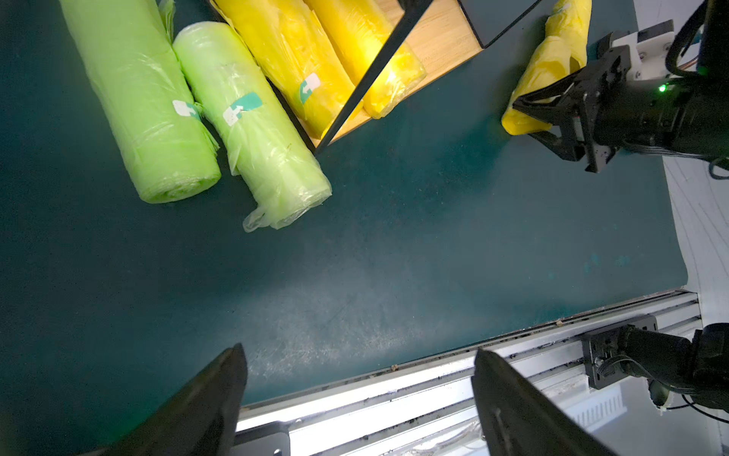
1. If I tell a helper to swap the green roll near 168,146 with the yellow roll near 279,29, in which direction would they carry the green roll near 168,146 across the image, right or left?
right
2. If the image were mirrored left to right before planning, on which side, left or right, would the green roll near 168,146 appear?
right
